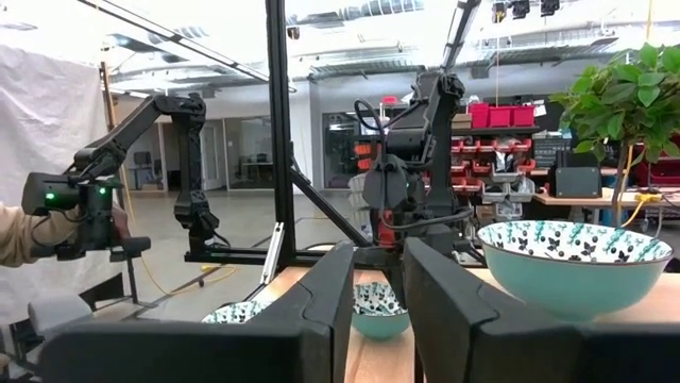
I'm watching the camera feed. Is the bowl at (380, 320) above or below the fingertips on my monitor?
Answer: In the picture, the bowl at (380, 320) is below the fingertips.
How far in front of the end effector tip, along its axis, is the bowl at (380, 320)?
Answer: Roughly 28.1 centimeters.
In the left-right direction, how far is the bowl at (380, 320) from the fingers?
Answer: It comes to 4.3 centimeters to the right.
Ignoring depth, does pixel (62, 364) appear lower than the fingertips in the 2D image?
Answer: Yes.
